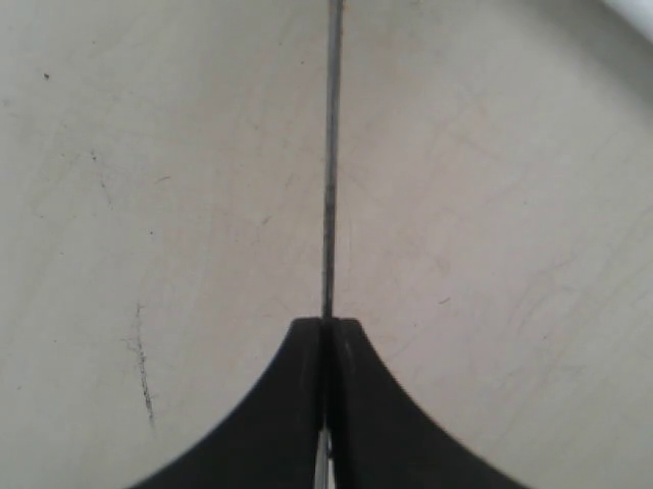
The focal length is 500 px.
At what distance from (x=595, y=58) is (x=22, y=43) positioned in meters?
0.215

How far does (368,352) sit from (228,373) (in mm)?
154

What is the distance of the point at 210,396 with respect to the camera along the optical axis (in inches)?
9.45

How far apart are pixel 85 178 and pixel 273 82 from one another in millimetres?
91

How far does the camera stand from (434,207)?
0.665 feet

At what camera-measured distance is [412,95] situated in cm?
19.0

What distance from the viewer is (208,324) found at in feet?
0.749

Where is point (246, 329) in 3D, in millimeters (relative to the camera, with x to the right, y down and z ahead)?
(-35, 49, 227)

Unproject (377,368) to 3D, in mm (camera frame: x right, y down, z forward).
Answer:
(10, 27, 92)

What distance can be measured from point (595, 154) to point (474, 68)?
2.21 inches

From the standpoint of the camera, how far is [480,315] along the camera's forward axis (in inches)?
8.46

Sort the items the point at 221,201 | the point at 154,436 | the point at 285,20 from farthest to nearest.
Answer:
the point at 154,436, the point at 221,201, the point at 285,20

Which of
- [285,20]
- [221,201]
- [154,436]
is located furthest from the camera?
[154,436]

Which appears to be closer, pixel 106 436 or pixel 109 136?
pixel 109 136

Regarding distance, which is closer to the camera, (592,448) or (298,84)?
(298,84)

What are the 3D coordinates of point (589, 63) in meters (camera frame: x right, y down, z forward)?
(0.094, -0.057, 0.181)

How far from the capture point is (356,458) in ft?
0.212

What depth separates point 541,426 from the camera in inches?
8.96

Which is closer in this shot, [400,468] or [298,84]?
[400,468]

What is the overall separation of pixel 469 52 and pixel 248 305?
13.7cm

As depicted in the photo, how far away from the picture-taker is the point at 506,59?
0.183 meters

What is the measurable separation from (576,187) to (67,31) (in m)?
0.205

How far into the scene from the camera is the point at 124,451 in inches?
10.03
